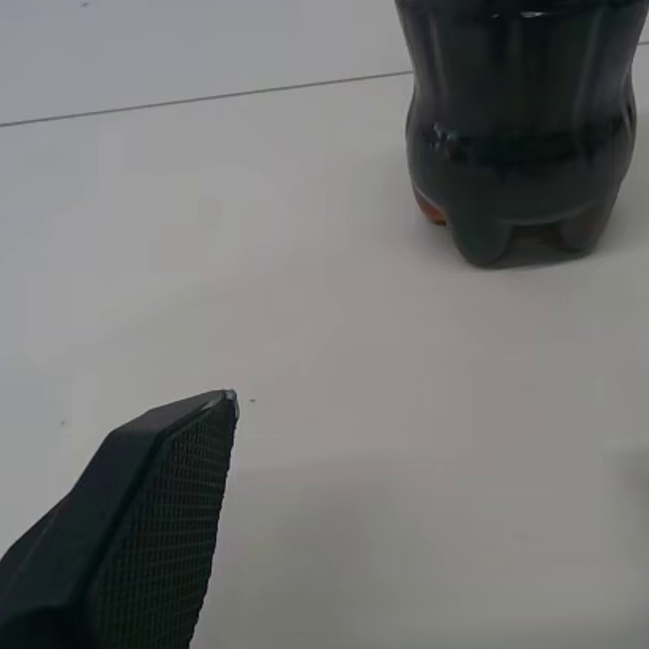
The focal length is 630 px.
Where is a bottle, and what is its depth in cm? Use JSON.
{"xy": [521, 116], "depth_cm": 13.3}
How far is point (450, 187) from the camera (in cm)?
15.1
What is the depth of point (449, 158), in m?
0.146
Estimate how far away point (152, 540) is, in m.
0.067
